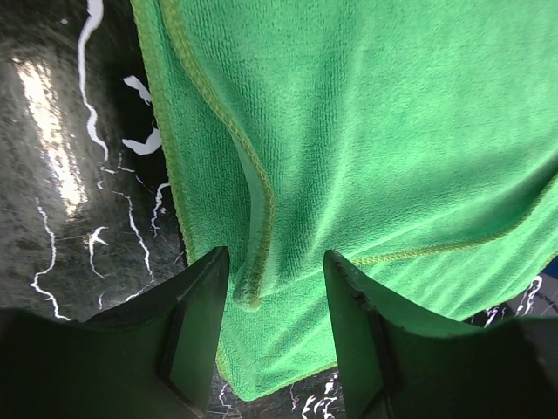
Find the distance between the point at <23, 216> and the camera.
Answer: It's 5.1in away.
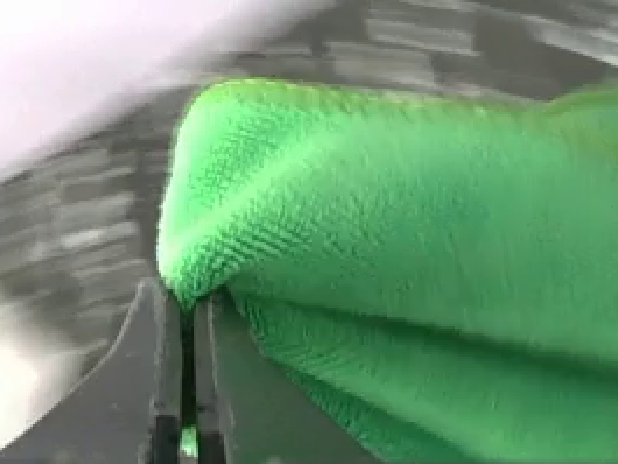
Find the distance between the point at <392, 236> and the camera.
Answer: It's 5.7in away.
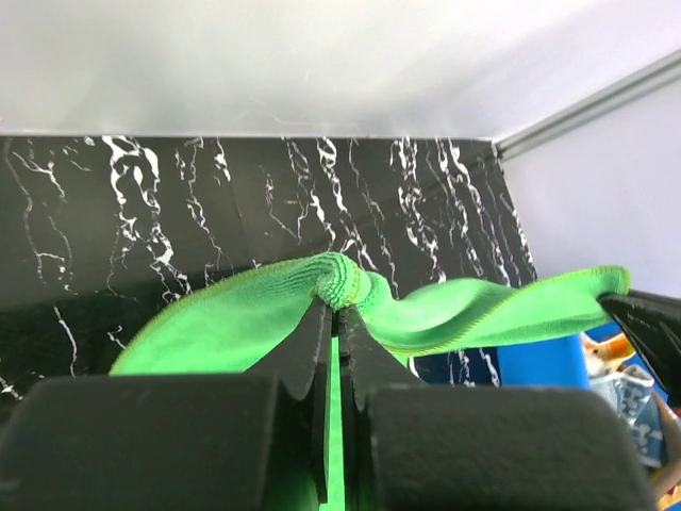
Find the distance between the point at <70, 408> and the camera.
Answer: It's 1.3in away.
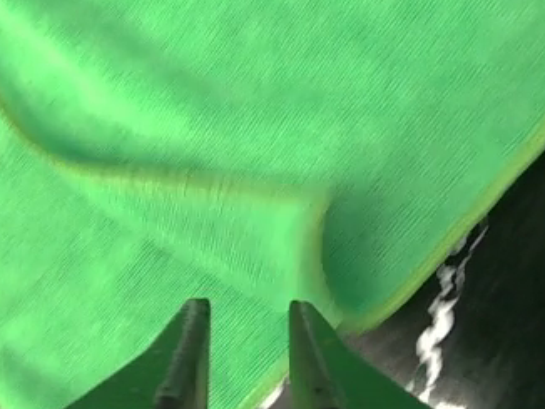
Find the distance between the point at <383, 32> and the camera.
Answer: It's 8.1in away.
